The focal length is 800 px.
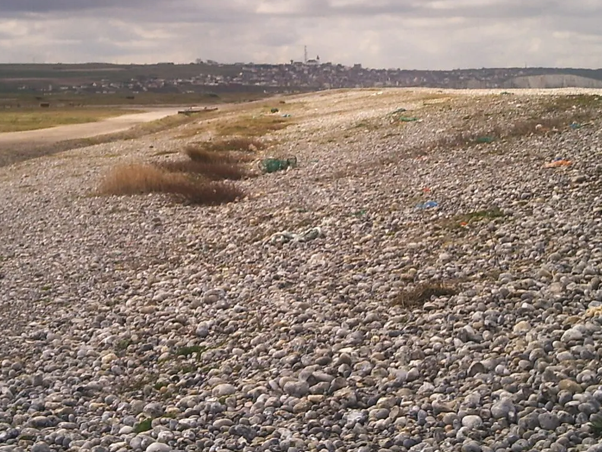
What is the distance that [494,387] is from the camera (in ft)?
32.2

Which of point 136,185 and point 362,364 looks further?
point 136,185

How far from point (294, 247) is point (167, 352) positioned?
18.7 ft

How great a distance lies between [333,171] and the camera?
2899 centimetres

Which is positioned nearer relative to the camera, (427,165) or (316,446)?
(316,446)

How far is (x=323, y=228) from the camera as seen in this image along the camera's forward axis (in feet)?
63.5

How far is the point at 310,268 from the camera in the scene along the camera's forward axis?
53.5 ft

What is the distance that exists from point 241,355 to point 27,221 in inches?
685

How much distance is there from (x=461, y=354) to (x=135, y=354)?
5354 millimetres

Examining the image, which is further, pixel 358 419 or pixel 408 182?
pixel 408 182

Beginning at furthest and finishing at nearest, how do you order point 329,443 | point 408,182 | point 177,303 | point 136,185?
point 136,185 → point 408,182 → point 177,303 → point 329,443

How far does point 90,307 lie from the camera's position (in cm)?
1617

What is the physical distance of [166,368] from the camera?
12.5 meters

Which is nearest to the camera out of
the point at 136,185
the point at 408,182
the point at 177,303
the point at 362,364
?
the point at 362,364

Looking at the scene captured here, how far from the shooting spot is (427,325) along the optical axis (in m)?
12.1

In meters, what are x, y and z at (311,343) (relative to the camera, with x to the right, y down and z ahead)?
(0.16, 1.74, 12.29)

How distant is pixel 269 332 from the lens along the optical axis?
13063 millimetres

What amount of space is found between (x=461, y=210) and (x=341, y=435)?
391 inches

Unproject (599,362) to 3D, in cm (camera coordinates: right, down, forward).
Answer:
(360, 163, 978)

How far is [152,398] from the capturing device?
37.8 ft

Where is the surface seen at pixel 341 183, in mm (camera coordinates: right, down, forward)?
(1307, -1399, 25982)

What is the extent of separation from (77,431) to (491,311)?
235 inches

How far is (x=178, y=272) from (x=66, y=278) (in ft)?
9.18
